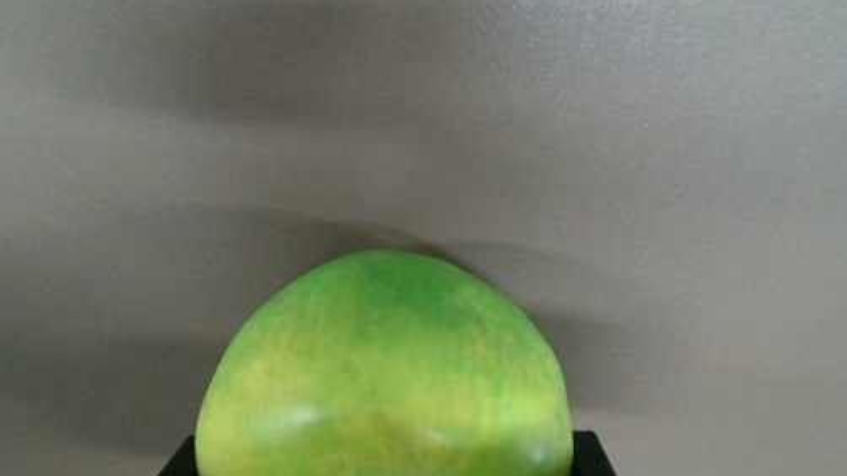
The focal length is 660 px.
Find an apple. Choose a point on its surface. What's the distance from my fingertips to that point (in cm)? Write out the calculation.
Where the fingertips would meet: pixel (392, 451), depth: about 16.4 cm
Apple: pixel (385, 421), depth: about 11.5 cm
Forward = object depth - fingertip depth = 11.5 - 16.4 = -4.9 cm
Right of the fingertips: about 0.2 cm
Down from the fingertips: about -2.3 cm
Distance = sqrt(forward^2 + right^2 + down^2) = sqrt((-4.9)^2 + 0.2^2 + (-2.3)^2) = 5.4 cm
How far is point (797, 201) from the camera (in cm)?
17.3
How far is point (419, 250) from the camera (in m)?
0.173
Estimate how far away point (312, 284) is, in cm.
13.8
